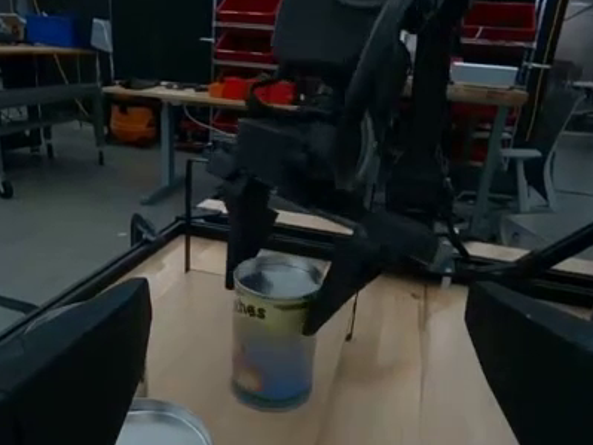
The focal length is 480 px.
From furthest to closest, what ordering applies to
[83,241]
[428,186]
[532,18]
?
[532,18], [83,241], [428,186]

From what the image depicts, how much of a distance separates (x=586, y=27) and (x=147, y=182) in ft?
14.208

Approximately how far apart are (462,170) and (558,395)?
3.234 meters

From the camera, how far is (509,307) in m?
0.094

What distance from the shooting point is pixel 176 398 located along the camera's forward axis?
1.234ft

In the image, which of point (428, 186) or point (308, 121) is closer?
point (308, 121)

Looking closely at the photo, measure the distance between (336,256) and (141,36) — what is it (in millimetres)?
4648

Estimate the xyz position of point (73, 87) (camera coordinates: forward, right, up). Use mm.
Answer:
(4175, -1979, 1200)

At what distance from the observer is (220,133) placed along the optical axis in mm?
3867

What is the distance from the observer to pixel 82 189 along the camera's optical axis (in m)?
3.850

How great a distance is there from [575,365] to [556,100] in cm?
360.2

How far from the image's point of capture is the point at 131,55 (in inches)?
173.68

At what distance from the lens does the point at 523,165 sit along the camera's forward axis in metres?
3.098

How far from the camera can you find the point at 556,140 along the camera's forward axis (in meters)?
3.059

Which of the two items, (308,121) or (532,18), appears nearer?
(308,121)

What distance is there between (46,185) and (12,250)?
1.307 meters

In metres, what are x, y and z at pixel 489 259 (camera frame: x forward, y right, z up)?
(0.764, 0.301, -0.058)

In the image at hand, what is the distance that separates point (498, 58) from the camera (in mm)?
3621

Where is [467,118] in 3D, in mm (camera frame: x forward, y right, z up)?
(3086, 1078, 658)

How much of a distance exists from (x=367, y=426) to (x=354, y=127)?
26.9 cm

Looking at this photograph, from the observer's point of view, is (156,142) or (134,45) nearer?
(134,45)

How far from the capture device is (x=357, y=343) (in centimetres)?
54.7

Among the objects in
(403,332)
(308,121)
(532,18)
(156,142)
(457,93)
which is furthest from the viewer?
(156,142)
